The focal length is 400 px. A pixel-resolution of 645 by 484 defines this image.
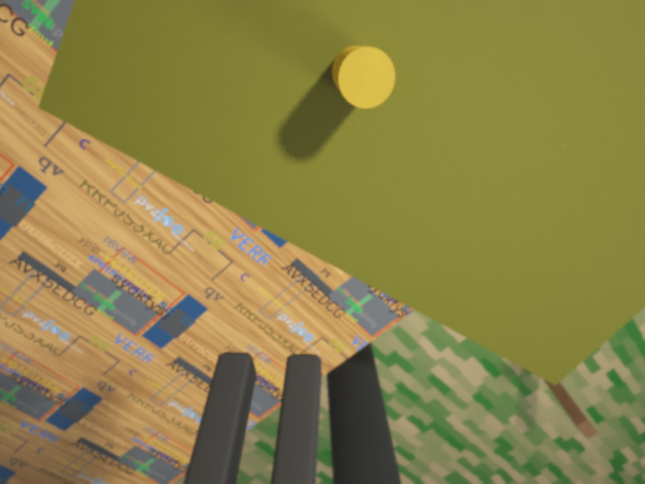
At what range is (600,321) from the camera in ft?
1.258

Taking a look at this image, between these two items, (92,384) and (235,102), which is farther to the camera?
(92,384)

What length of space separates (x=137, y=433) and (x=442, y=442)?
1.787 m

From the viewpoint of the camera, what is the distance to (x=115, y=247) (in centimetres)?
33.0

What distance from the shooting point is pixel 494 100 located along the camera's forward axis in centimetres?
28.8

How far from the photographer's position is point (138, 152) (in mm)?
297

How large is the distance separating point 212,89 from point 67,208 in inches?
5.79

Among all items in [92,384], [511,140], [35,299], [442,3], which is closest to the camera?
[442,3]

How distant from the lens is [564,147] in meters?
0.305

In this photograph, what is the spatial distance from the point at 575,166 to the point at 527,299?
0.128 meters

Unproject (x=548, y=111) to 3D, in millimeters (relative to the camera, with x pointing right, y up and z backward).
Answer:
(169, 98, -292)

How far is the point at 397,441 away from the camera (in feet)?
6.056

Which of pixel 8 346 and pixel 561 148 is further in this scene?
pixel 8 346

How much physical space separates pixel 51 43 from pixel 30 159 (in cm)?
8.3

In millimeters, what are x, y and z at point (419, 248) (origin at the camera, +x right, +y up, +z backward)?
(84, -5, -340)

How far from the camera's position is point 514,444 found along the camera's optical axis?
74.53 inches

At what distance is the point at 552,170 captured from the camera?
1.027ft

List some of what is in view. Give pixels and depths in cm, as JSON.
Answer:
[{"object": "cylinder", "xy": [364, 76], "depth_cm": 22.2}]
